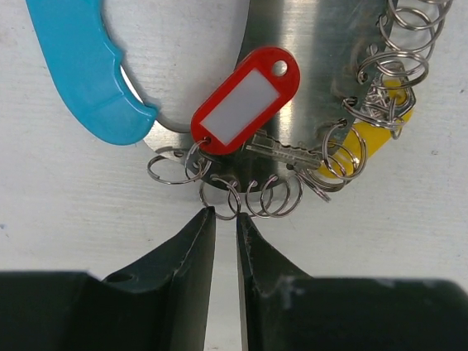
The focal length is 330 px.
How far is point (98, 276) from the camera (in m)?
0.19
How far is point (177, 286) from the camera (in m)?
0.07
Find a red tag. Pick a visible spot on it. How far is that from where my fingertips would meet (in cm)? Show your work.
Where the fingertips would meet: pixel (224, 217), depth ≈ 14.9 cm
Red tag: pixel (256, 91), depth ≈ 11.8 cm
Forward = object depth - fingertip depth = 11.8 - 14.9 = -3.1 cm
Right of the fingertips ≈ 1.3 cm
Down from the fingertips ≈ -4.9 cm
Straight-line distance = √(forward² + right² + down²) = √((-3.1)² + 1.3² + (-4.9)²) = 5.9 cm
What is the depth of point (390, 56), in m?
0.12
